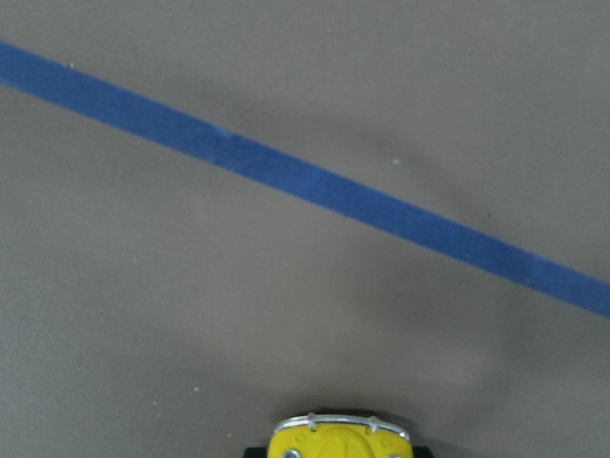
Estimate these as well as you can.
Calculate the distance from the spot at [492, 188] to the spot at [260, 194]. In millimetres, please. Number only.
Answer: 63
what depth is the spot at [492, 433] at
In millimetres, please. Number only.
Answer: 155
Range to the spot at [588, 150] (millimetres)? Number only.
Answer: 116
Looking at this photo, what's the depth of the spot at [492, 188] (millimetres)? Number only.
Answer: 120
